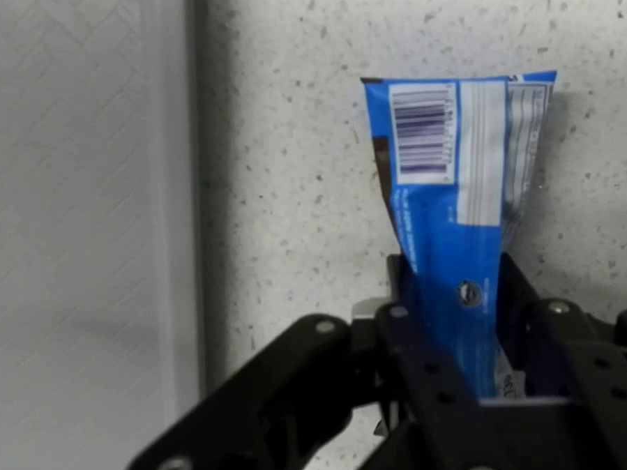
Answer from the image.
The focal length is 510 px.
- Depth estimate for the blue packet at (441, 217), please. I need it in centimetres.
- 14.1 cm
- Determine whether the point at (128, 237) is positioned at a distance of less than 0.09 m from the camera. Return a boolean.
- false
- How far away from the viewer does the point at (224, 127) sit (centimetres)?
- 17.3 cm
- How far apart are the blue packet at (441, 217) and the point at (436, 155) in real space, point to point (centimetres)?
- 1.7 cm
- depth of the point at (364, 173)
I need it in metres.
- 0.172 m
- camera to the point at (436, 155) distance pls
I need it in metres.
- 0.138 m
